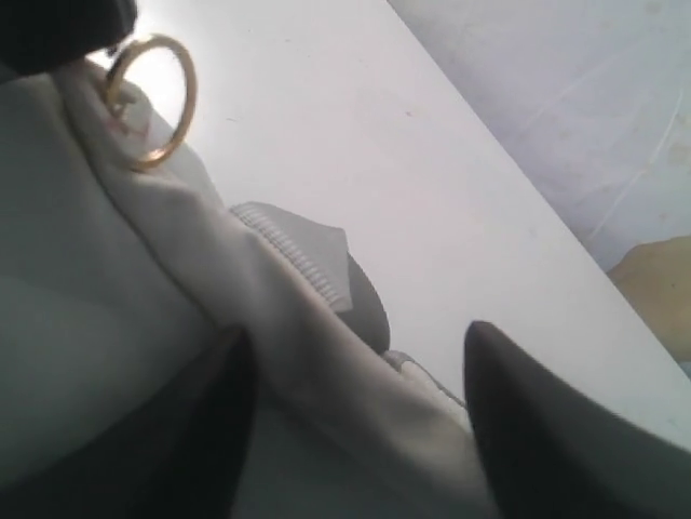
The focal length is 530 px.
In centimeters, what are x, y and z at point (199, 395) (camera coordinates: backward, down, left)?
(-8.9, 2.6, 2.4)

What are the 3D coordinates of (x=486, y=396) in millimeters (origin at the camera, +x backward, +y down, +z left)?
(-104, 31, -28)

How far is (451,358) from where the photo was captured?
1.095 feet

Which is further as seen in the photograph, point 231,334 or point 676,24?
point 676,24

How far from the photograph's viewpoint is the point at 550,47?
1.718 feet

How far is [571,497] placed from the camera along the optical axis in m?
0.07

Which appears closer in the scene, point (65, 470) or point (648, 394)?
point (65, 470)

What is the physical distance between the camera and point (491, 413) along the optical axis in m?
0.10

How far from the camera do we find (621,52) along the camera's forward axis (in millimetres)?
467

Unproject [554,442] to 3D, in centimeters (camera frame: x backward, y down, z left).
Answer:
(-7.2, 2.8, -2.8)

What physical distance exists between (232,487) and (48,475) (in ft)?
0.14

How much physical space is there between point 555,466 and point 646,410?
34.8 centimetres

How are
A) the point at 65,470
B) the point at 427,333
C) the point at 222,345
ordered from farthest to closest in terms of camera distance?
the point at 427,333
the point at 222,345
the point at 65,470

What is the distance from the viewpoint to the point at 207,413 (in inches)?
3.51

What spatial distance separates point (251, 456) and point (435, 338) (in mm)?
241

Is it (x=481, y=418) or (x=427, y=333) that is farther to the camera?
(x=427, y=333)

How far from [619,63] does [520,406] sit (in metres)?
0.47

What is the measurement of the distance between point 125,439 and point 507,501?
0.216ft

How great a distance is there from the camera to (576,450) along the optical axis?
69 millimetres

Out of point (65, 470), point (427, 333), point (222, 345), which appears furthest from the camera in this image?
point (427, 333)

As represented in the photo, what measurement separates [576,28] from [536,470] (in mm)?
514

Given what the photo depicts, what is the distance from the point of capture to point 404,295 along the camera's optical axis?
1.176ft

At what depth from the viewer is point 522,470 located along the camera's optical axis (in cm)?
8.7
